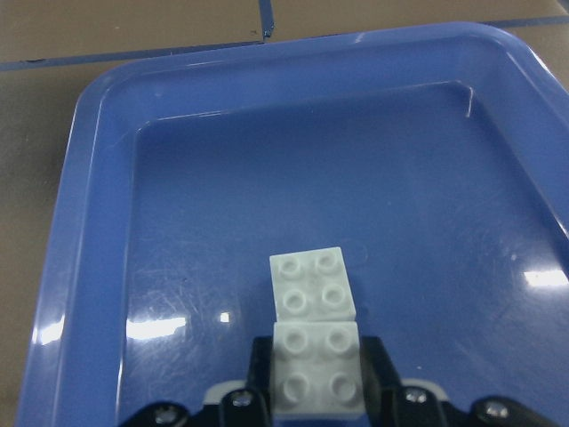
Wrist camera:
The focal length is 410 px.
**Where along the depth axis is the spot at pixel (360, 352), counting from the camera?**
~15.0 centimeters.

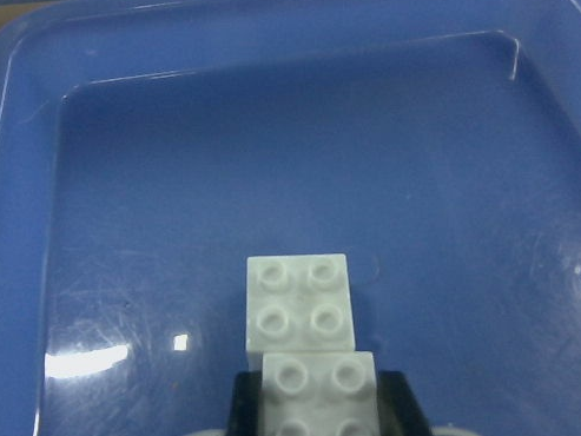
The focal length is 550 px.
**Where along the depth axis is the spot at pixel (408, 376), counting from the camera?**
~17.5 centimeters.

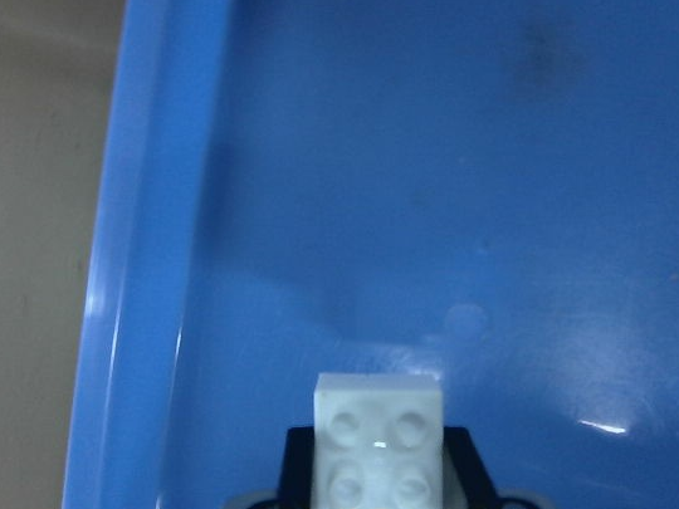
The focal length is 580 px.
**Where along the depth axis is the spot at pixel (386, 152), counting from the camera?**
~21.3 centimeters.

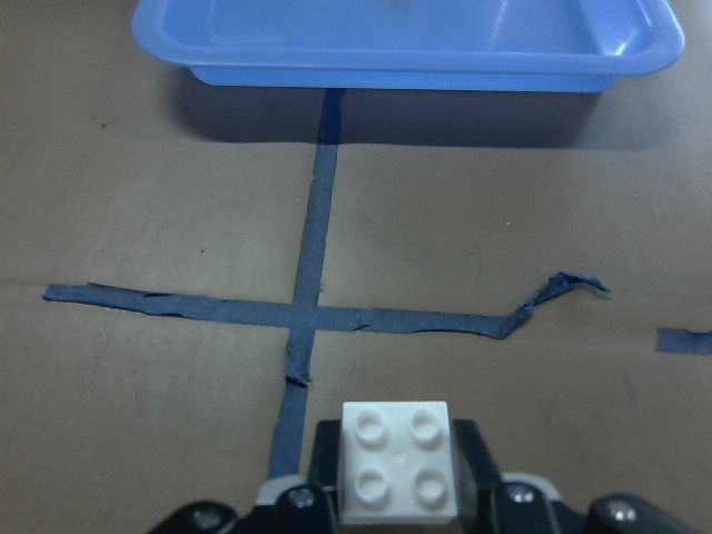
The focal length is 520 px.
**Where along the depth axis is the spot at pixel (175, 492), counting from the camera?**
~16.5 centimeters.

